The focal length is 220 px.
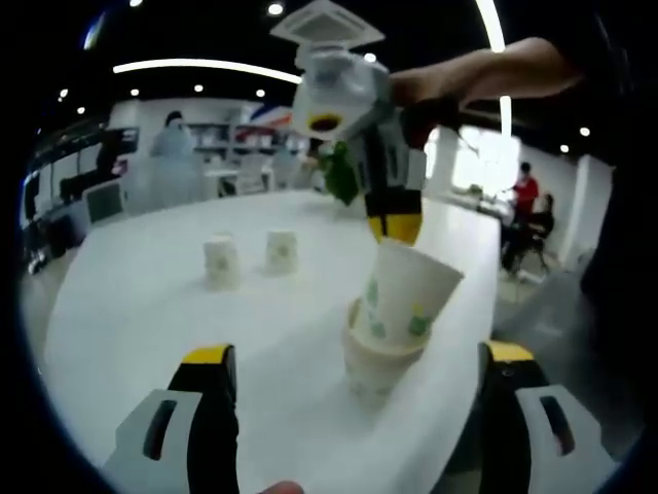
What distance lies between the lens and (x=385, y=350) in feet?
0.48

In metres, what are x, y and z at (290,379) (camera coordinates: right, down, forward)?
(-0.066, 0.133, 0.199)

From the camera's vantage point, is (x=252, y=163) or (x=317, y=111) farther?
(x=252, y=163)

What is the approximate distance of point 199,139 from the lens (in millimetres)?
3339

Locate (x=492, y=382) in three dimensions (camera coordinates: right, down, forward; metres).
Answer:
(0.056, 0.052, 0.063)

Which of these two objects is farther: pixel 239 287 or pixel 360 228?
pixel 360 228

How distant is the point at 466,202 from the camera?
2.86 metres

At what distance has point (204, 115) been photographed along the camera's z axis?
3.19m

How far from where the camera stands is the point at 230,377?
0.266ft

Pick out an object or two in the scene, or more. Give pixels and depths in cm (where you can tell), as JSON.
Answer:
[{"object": "green plant", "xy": [342, 177], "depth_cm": 75.5}, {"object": "white table", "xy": [144, 309]}, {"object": "paper cup", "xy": [372, 368], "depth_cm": 15.5}]

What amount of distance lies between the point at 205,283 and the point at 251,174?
2.69m

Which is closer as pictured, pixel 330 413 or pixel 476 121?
pixel 330 413

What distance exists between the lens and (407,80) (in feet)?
0.49

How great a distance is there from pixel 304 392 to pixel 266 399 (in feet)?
0.13

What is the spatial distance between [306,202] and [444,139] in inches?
200.49

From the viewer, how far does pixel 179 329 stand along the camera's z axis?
215 millimetres

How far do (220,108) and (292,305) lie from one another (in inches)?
209.95

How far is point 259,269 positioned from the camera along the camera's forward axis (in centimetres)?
40.0
